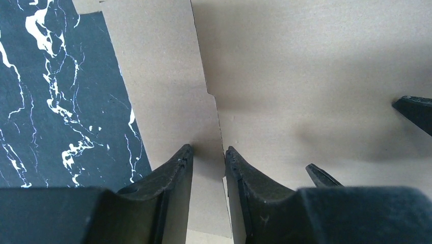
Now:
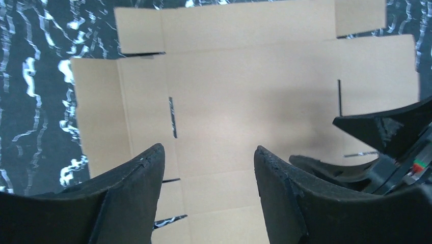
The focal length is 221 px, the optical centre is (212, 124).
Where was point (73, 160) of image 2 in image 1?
[70, 145]
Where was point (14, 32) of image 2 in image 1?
out of view
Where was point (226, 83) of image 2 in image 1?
[268, 55]
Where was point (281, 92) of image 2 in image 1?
[373, 77]
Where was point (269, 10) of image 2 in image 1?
out of view
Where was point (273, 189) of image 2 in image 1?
on the gripper
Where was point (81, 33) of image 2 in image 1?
out of view
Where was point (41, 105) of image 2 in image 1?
[21, 79]
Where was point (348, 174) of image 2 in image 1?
moved
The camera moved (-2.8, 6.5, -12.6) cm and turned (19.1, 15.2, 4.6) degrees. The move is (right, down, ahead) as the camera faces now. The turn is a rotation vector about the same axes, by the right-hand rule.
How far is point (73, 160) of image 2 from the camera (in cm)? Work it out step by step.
In image 1: (70, 145)
Lens distortion: small
With the camera's turn undone = (70, 145) rotated by (-19.1, -15.2, -4.6) degrees = (-54, 263)
Shift in x = -54 - 73 = -127 px
Pixels from centre = -54 - 212 = -266 px
Depth = (focal length * move right - pixels from centre * move ahead) / shift = (221 * (-2.8) - (-266) * (-12.6)) / (-127) = (-618.8 - 3351.6) / (-127) = -3970.4 / (-127) = 31.3 cm
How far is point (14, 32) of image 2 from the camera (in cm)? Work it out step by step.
In image 1: out of view, so can't triangulate
Depth by eye: about 29.0 cm
